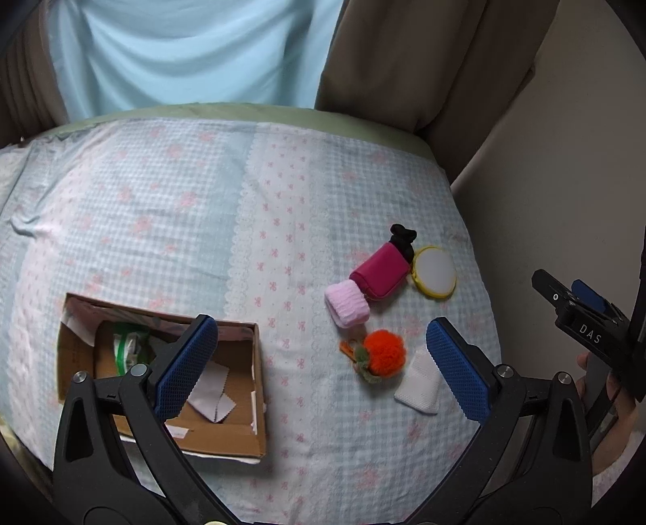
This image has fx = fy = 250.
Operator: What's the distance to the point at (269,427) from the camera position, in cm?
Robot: 28.9 cm
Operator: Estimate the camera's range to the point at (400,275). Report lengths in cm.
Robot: 41.9 cm
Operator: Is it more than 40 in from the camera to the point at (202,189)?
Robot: No
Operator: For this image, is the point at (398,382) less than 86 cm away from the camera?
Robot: Yes
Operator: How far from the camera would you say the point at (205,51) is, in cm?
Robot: 60.1 cm
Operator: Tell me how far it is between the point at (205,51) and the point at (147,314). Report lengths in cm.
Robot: 87.5 cm
